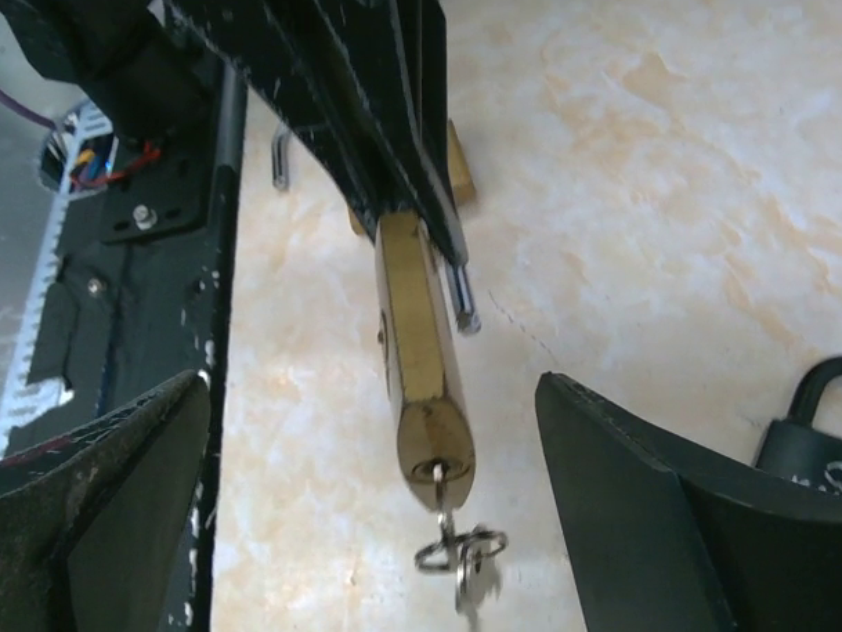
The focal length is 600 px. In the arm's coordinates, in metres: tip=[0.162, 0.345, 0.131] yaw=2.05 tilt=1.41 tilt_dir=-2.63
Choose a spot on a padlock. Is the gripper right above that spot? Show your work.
Padlock: pixel (817, 459)
Going straight down, the gripper lands at: (448, 496)
Error right in the image ≈ 0.130 m
Error up in the image ≈ -0.002 m
Image right, in the arm's axes = (cos(yaw), sin(yaw)) = (cos(2.05), sin(2.05)) = (-0.461, 0.887)
Image up, in the arm's axes = (-sin(yaw), cos(yaw)) = (-0.887, -0.461)
Move = error right × image right + error up × image up = 0.130 × (-0.461, 0.887) + (-0.002) × (-0.887, -0.461) = (-0.058, 0.116) m
Target = tip + move = (0.162, 0.345) + (-0.058, 0.116) = (0.104, 0.461) m
Length of the move = √((-0.058)² + 0.116²) = 0.130 m
Lined up (within 0.02 m)? 0.130 ≥ 0.02, so no
